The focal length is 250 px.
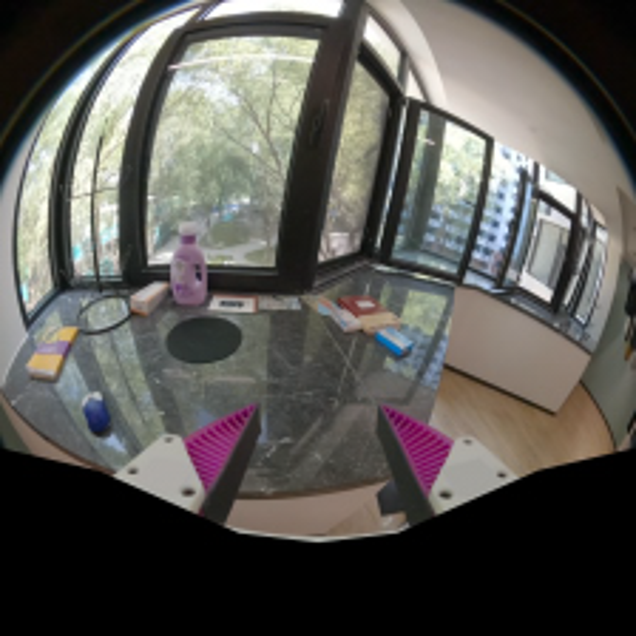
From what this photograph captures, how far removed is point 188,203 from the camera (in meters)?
0.731

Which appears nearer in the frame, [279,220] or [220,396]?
[220,396]

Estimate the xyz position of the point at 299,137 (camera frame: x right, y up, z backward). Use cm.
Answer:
(-5.8, 55.4, -61.8)

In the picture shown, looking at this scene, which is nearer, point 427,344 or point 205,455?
point 205,455

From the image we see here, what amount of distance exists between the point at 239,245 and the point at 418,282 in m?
1.045

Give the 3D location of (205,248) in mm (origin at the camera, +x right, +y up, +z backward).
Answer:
(-420, 256, -837)

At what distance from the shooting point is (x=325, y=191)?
77.8 centimetres

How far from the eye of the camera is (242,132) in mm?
641

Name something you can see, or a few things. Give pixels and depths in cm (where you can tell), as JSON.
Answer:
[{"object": "glass table", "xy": [299, 370]}, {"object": "round dark mat", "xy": [203, 336], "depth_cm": 63.2}, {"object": "pink bottle", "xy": [188, 271], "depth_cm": 69.9}]

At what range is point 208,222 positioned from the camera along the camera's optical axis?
2.596 ft

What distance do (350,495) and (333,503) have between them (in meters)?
0.039

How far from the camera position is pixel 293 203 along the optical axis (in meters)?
0.758

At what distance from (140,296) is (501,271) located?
2.340m

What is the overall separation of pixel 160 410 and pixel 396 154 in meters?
1.610

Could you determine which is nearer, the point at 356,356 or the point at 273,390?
the point at 273,390

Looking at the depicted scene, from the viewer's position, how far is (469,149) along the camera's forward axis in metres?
1.103

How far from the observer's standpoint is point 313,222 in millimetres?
818

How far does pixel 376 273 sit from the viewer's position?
1.386m
